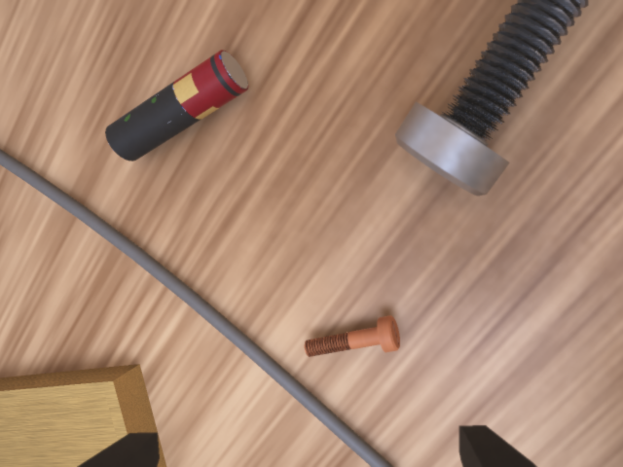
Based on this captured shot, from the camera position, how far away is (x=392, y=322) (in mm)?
155

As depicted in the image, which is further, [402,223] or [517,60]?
[402,223]

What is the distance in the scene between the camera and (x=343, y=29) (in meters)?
0.15

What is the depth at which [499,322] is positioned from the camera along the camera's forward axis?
14.8 centimetres

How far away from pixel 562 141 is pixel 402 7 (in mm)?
62

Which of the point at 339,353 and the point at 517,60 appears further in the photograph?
the point at 339,353

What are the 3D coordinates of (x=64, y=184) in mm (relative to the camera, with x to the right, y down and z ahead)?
(-95, -19, 194)

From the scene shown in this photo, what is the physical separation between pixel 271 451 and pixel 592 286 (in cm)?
12.8

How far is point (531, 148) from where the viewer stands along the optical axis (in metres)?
0.14

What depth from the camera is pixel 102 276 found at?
0.20 meters

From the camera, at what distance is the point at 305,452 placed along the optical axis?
0.18 metres

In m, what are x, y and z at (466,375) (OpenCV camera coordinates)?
(0.051, 0.047, 0.154)

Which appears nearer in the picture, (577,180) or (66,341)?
(577,180)

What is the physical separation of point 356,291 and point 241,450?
0.267 ft

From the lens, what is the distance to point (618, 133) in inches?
5.08

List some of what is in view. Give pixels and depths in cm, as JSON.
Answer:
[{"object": "battery", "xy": [177, 106], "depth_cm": 15.6}, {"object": "bolt", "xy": [358, 339], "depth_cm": 15.6}]

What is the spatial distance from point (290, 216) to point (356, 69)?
0.05m

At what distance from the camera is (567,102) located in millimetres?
132
